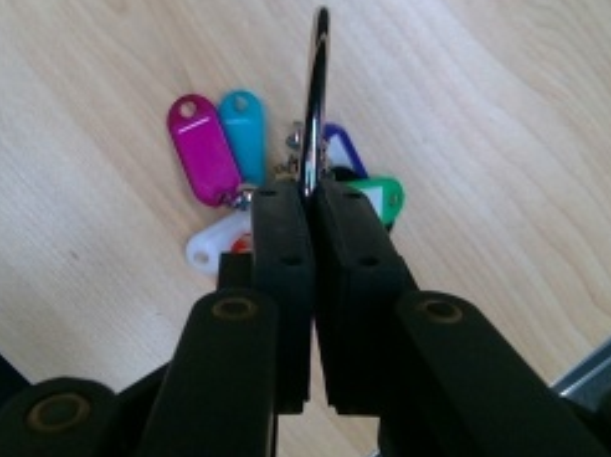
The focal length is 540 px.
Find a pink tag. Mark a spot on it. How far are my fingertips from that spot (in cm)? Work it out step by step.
Where the fingertips would meet: pixel (302, 237), depth: about 11.2 cm
Pink tag: pixel (204, 150), depth: about 21.9 cm
Ahead = object depth - fingertip depth = 21.9 - 11.2 = 10.7 cm
Right of the fingertips: about -3.1 cm
Down from the fingertips: about -2.9 cm
Distance = sqrt(ahead^2 + right^2 + down^2) = sqrt(10.7^2 + (-3.1)^2 + (-2.9)^2) = 11.5 cm
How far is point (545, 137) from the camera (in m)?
0.256
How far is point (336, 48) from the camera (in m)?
0.231
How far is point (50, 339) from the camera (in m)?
0.237
